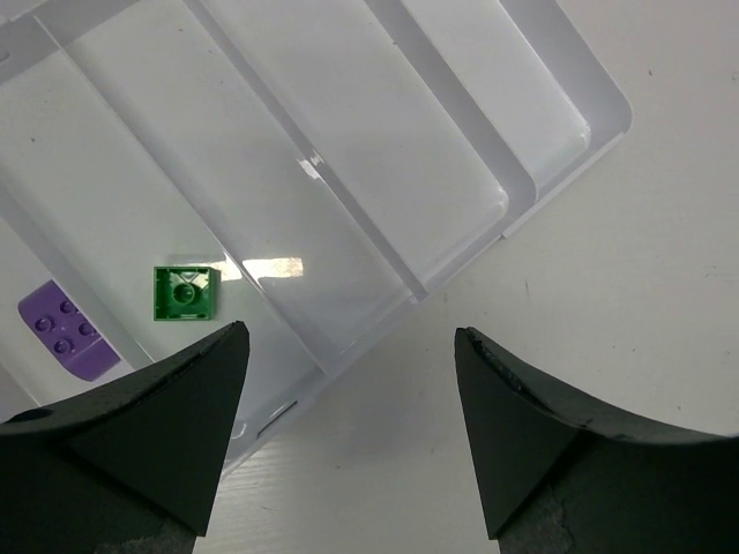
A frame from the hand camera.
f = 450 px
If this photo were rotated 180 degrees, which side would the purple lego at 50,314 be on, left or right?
right
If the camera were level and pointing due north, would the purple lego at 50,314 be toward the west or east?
west
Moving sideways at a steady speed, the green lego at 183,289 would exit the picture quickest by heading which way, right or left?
left
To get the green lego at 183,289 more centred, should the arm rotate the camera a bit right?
no
